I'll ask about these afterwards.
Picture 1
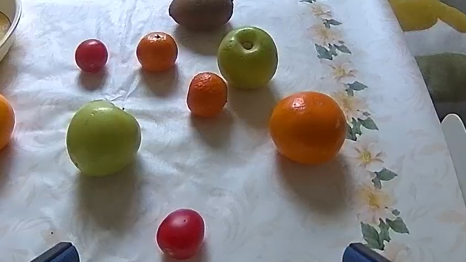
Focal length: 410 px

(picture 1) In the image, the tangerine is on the right.
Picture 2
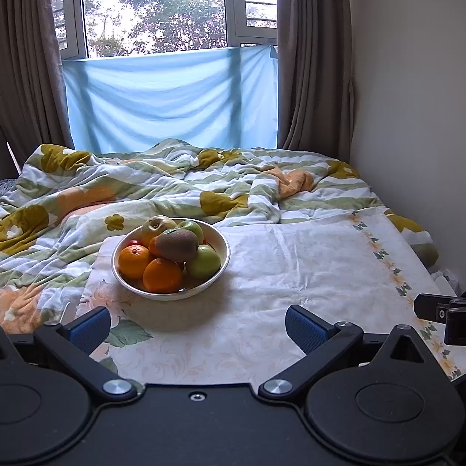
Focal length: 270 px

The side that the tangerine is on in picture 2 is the left.
